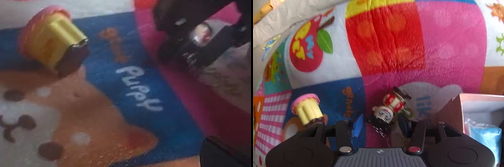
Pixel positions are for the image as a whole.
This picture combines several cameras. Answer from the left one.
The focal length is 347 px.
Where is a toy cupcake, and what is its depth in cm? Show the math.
Pixel: (56, 42)
Endpoints: (28, 22), (85, 59)
Size in pixels = √((85 - 28)² + (59 - 22)²) = 68 px
Real size ≈ 5.7 cm
Depth = focal length · real size / size in pixels = 347 · 5.7 / 68 = 29.1 cm
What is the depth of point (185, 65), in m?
0.326
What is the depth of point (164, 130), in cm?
24.8
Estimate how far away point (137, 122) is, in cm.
25.3
